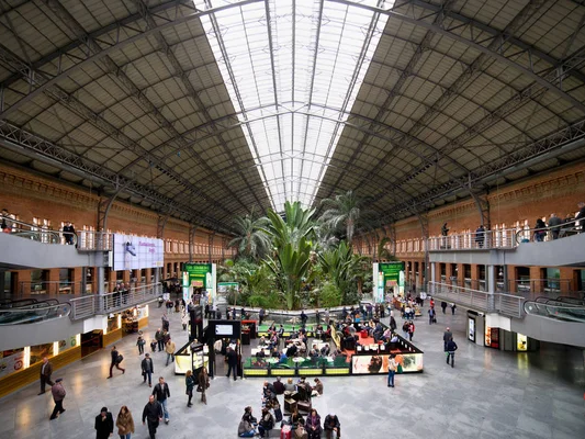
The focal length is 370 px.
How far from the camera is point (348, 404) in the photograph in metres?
12.1

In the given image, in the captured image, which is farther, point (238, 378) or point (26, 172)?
point (26, 172)

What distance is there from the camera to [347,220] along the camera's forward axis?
4005cm

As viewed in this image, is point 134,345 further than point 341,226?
No

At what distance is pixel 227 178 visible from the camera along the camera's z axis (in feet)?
136

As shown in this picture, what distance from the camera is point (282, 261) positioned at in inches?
966

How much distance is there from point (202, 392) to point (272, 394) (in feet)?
8.27

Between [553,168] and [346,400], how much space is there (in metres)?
18.2

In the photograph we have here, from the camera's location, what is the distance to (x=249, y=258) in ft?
163

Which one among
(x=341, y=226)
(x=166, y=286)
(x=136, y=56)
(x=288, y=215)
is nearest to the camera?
(x=136, y=56)

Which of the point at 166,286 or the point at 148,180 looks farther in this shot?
the point at 166,286

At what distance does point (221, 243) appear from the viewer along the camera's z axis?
7339cm

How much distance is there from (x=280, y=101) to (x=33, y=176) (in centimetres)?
1651

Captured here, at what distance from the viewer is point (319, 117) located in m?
28.6

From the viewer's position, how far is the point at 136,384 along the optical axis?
14.2 m

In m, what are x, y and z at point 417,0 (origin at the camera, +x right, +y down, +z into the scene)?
(4.74, -8.29, 14.10)

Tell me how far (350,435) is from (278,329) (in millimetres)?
12598

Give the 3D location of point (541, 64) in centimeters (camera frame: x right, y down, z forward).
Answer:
(1027, -640, 1538)

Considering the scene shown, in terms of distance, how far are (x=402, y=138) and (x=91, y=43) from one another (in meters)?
20.1

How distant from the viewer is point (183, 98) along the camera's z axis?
72.6 feet

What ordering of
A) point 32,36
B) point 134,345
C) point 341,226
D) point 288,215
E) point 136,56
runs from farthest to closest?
1. point 341,226
2. point 288,215
3. point 134,345
4. point 136,56
5. point 32,36

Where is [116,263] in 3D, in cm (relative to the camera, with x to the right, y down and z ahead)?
(-790, 200, 1663)

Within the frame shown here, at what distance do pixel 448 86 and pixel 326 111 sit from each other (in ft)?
34.9
